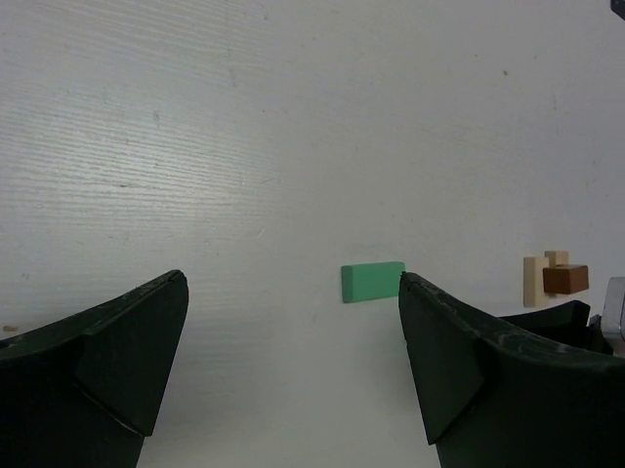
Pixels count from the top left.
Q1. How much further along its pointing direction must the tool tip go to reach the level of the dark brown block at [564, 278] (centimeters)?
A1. 16.1 cm

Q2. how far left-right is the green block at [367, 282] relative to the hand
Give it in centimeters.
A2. Right 5.7 cm

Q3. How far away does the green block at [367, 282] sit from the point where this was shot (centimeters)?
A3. 32.4 cm

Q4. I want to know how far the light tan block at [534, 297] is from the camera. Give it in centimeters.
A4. 45.2 cm

